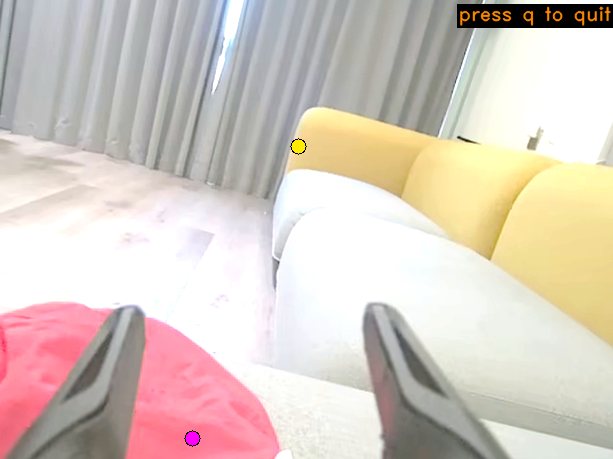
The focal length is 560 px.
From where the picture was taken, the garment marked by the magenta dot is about 0.26m away.
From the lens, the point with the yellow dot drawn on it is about 2.96m away.
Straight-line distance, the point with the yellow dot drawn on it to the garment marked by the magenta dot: 2.75m.
